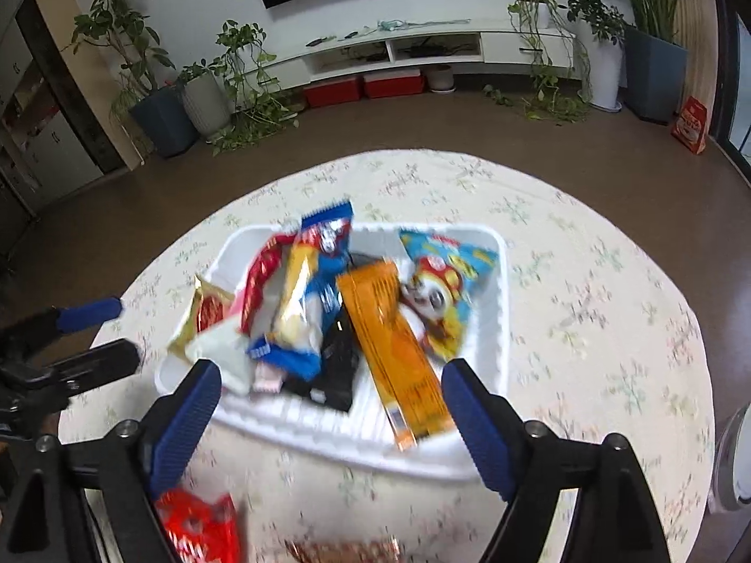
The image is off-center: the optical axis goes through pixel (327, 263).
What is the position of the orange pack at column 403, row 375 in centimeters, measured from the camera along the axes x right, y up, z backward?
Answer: 4.3, -5.8, -18.2
